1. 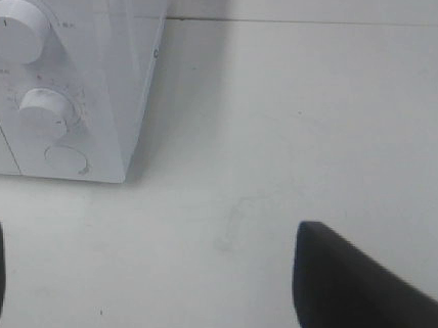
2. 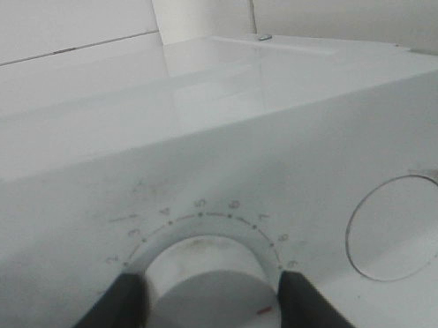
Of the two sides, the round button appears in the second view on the right.
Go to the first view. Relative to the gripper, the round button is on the left.
